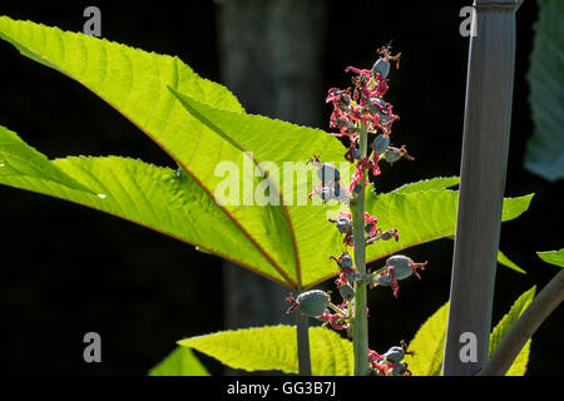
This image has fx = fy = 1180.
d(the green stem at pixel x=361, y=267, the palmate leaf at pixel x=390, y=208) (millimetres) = 118
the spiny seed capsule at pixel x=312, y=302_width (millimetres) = 12
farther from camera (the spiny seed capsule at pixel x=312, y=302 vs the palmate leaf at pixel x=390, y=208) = palmate leaf
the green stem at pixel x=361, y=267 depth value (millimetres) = 536
